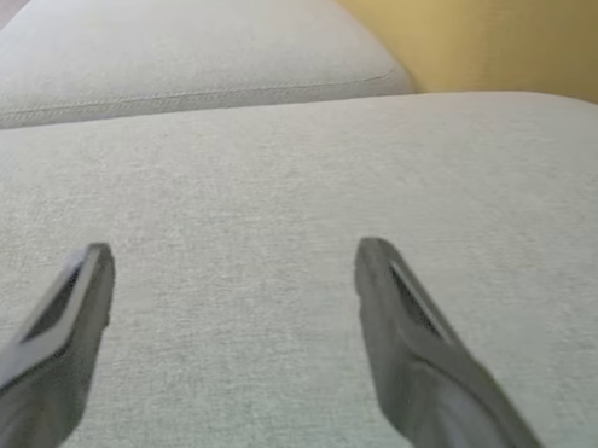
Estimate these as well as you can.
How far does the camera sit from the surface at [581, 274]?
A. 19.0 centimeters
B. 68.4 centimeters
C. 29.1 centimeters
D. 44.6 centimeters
C. 29.1 centimeters
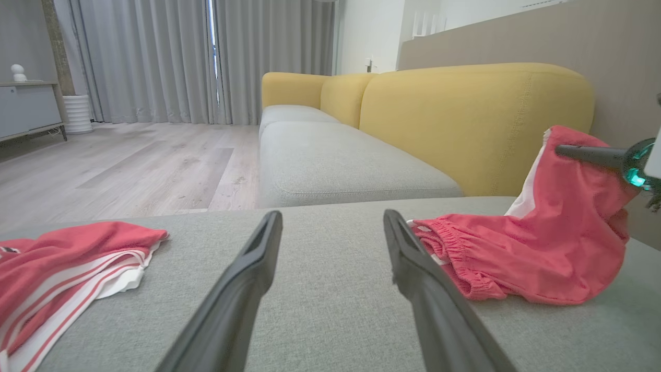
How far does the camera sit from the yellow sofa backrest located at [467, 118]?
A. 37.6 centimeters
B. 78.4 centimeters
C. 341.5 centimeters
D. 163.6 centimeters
B. 78.4 centimeters
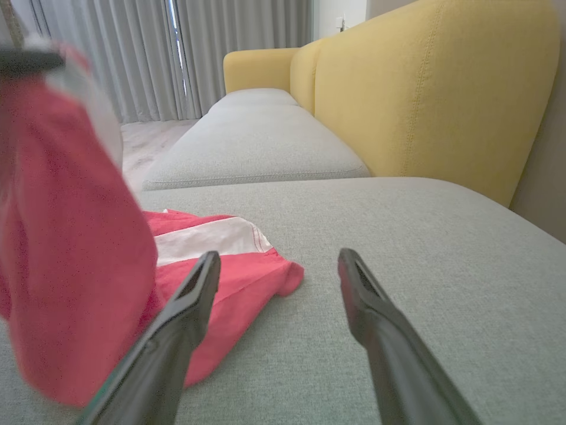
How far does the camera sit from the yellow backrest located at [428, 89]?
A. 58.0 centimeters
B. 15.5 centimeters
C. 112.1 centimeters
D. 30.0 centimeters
A. 58.0 centimeters
